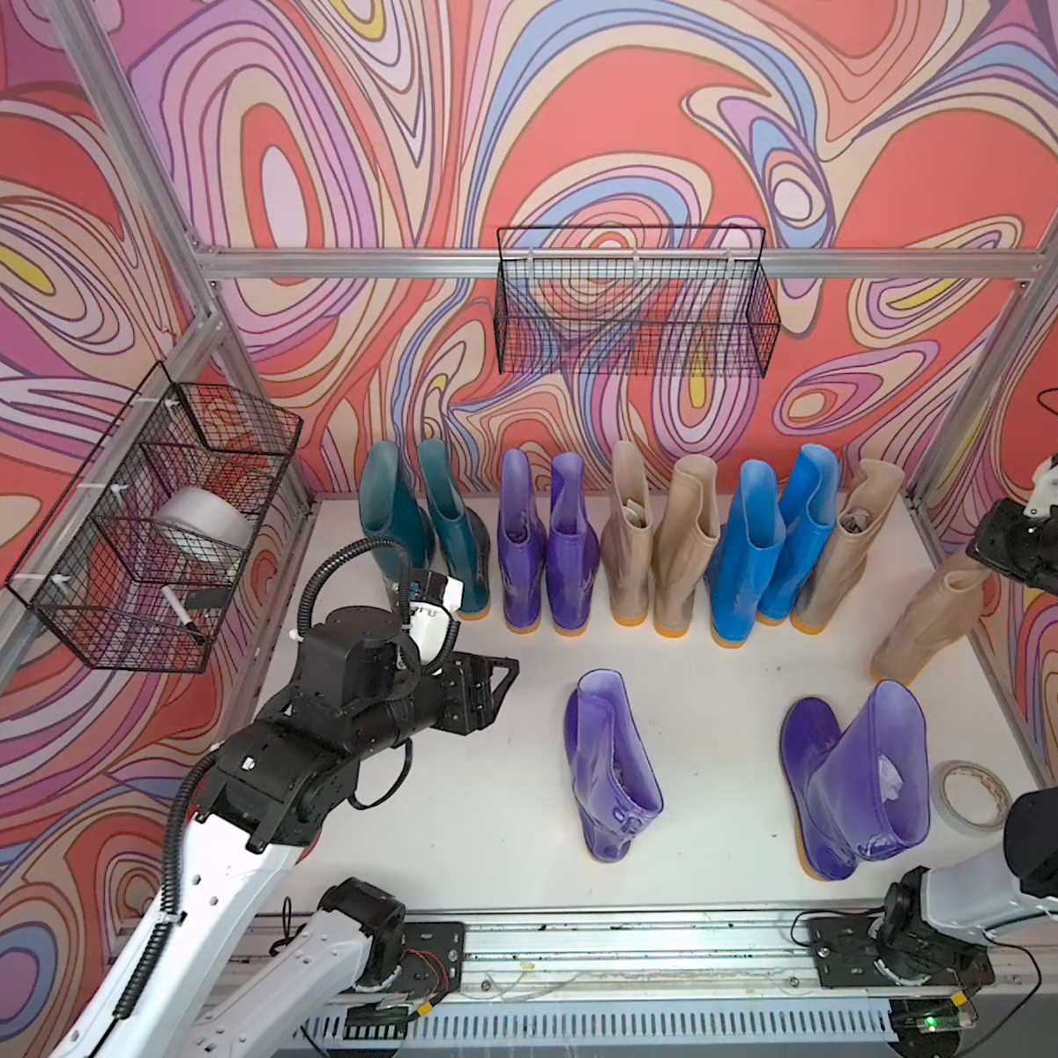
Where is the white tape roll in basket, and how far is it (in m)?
(196, 510), 0.756 m
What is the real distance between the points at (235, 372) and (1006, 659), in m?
1.302
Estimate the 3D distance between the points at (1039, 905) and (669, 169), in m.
0.898
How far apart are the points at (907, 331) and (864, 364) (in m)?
0.076
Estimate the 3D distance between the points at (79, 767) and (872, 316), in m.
1.217
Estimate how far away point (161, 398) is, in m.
0.802
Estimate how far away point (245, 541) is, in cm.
72.6
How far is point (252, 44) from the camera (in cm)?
73.8
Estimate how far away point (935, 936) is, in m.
0.648
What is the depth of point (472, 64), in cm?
76.0
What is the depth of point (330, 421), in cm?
113.6
